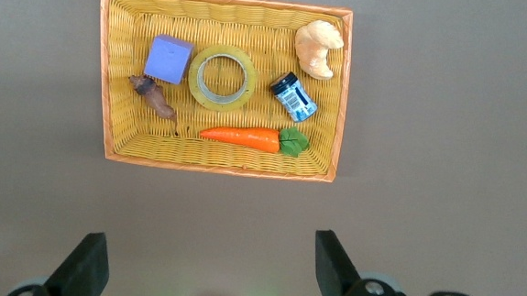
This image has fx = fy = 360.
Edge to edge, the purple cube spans 0.06 m.
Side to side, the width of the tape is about 0.11 m.
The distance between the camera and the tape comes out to 0.60 m.
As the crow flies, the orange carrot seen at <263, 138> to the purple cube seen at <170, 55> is 0.21 m.
